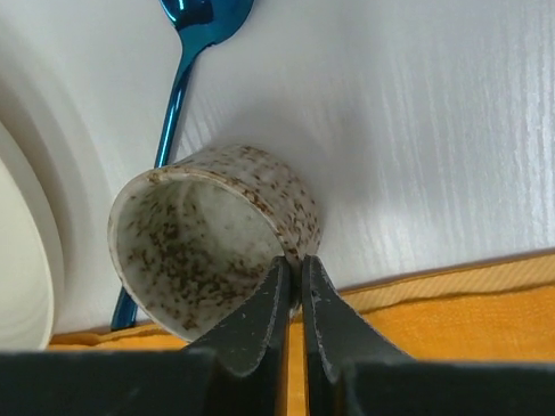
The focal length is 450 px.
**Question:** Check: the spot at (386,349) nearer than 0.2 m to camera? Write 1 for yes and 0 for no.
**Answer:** 1

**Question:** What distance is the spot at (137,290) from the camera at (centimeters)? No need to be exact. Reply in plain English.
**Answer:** The distance from the camera to the spot at (137,290) is 17 cm.

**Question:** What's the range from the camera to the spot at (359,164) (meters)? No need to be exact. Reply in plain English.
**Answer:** The camera sees the spot at (359,164) at a depth of 0.16 m.

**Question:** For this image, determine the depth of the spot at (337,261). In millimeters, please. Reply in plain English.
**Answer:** Seen from the camera, the spot at (337,261) lies at a depth of 179 mm.

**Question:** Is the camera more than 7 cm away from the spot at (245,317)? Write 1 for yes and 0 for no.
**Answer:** 1

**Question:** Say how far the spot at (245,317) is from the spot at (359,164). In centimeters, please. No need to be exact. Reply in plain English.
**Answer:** The straight-line distance between the spot at (245,317) and the spot at (359,164) is 8 cm.

